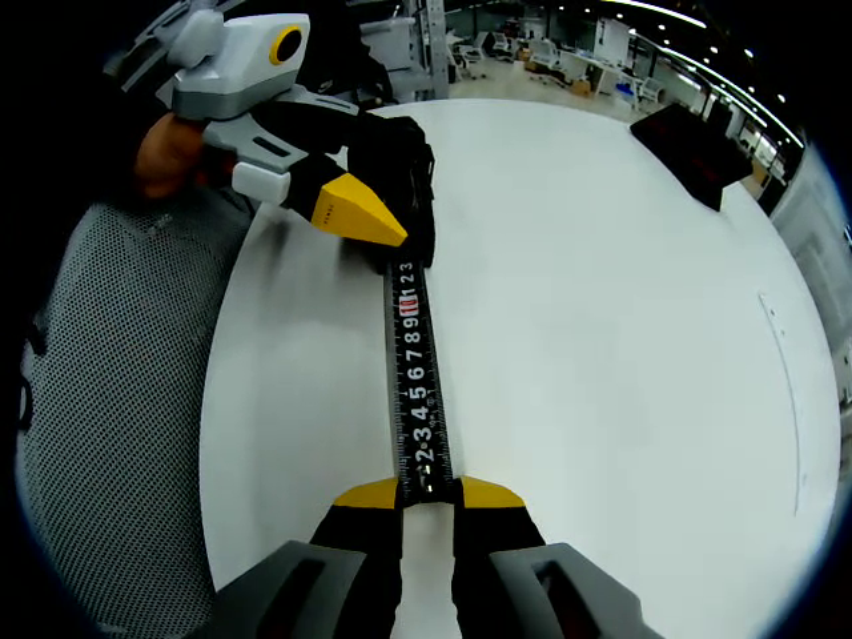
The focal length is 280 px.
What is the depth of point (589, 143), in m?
0.263
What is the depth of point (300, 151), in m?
0.118
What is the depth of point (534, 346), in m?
0.153
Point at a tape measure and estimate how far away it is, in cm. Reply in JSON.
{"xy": [424, 465], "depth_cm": 10.8}
